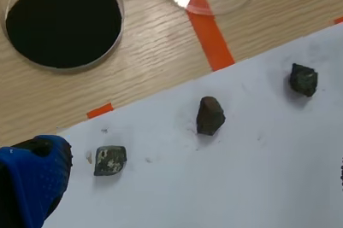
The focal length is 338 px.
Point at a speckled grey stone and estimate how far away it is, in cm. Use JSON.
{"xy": [109, 160], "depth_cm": 22.0}
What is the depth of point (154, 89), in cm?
25.3
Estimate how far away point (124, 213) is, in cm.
23.9
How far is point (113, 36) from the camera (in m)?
0.249
